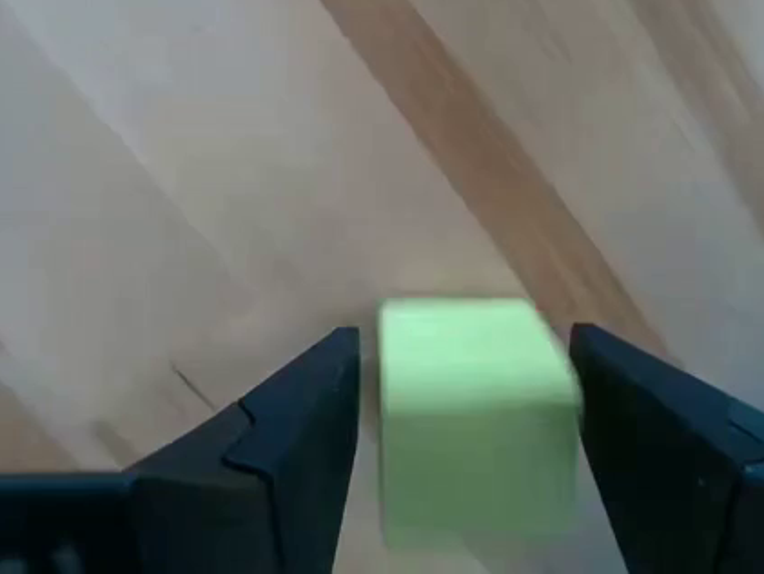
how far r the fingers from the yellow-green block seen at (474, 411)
1.8 centimetres
